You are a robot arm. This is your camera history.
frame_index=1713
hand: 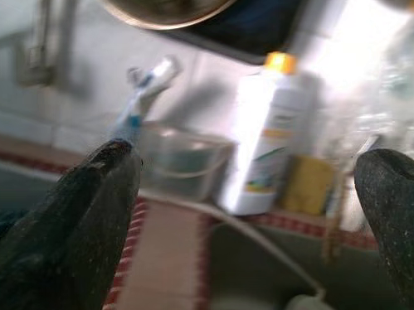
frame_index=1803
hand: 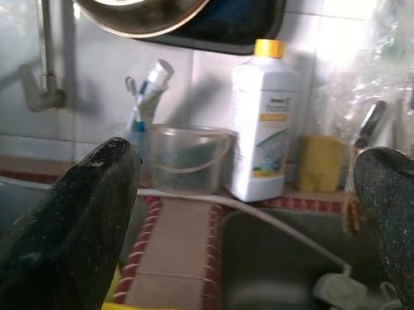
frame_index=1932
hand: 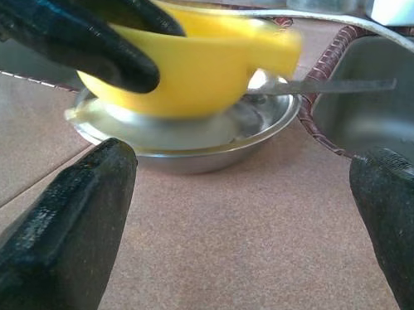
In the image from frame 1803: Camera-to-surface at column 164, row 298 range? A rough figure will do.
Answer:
292 millimetres
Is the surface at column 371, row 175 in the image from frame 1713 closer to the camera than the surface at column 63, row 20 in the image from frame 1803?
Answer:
yes
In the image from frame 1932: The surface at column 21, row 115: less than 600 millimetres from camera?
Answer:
yes
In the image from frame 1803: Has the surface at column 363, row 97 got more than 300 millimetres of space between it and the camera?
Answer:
yes
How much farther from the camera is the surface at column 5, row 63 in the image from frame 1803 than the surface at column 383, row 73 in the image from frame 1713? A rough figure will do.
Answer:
79 millimetres
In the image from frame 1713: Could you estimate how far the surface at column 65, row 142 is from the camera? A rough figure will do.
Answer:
539 millimetres
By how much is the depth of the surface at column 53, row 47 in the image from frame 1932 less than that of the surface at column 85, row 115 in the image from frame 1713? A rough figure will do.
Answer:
401 millimetres
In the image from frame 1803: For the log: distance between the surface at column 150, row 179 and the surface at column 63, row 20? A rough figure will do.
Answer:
283 millimetres
